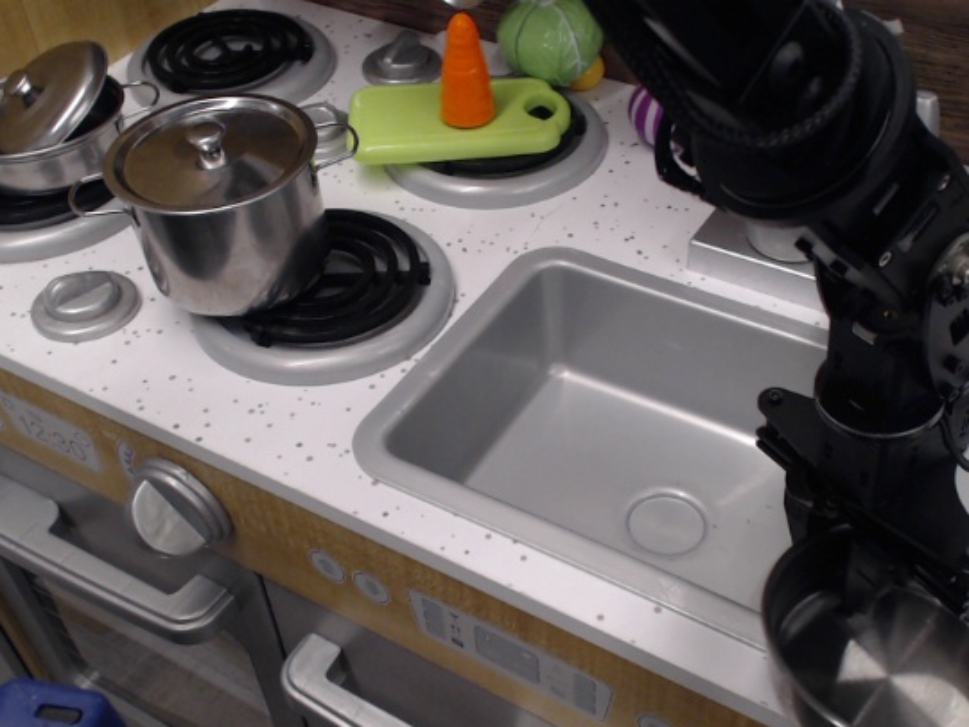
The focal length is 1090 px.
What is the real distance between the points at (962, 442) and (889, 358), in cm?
7.8
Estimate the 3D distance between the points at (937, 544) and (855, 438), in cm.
4.5
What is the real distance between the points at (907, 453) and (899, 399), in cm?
3.3
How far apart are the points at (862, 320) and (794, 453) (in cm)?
10.2
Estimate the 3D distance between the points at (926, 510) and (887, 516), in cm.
1.3
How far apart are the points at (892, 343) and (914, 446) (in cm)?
5.6
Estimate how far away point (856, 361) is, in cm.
33.5
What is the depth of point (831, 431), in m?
0.368
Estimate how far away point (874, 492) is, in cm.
36.5
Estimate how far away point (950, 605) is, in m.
0.373
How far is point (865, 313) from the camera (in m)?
0.324
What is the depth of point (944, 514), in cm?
36.7
